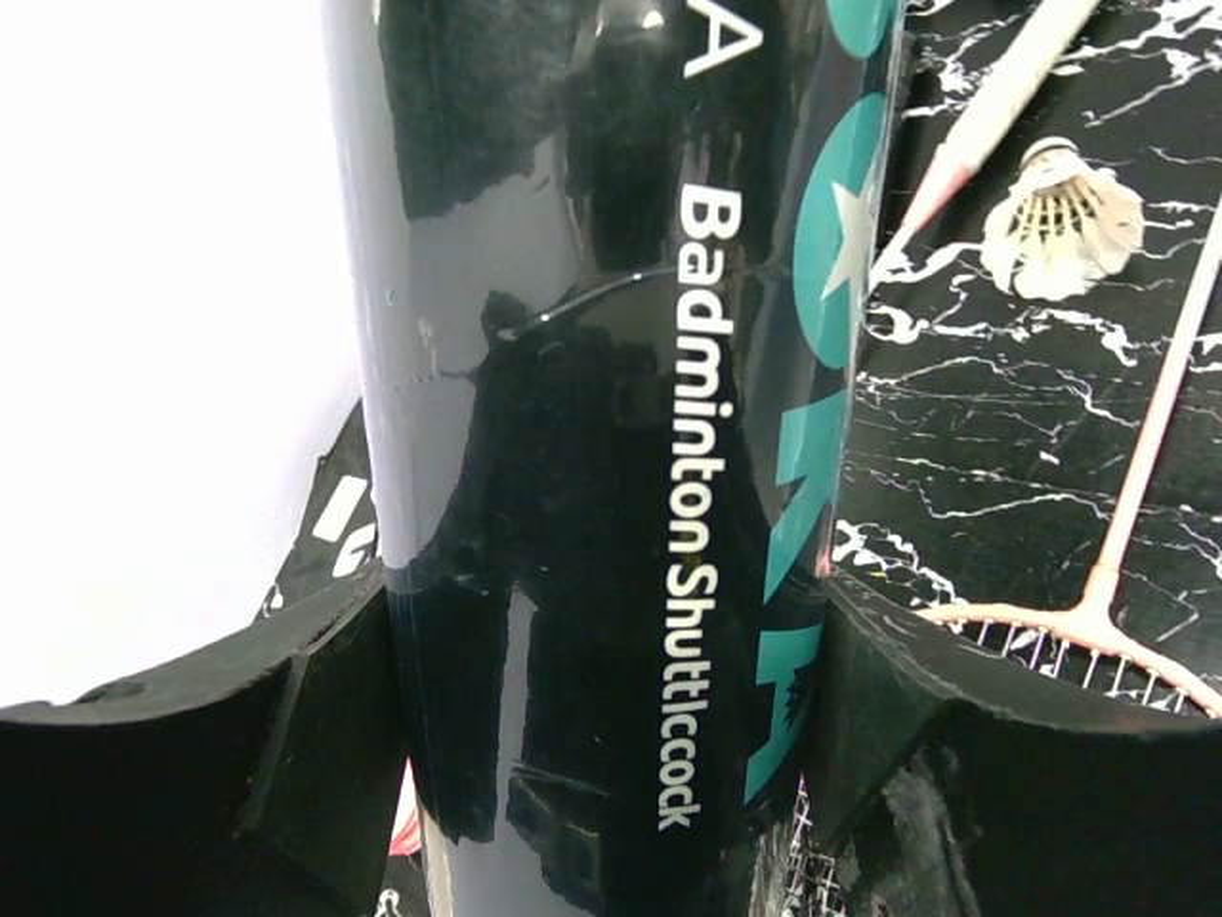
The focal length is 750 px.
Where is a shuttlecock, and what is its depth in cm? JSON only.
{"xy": [1066, 228], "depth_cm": 36.4}
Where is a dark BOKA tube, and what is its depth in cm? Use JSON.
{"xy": [613, 199], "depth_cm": 7.0}
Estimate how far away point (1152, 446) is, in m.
0.307
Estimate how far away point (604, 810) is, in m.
0.096
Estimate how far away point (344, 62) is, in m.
0.074
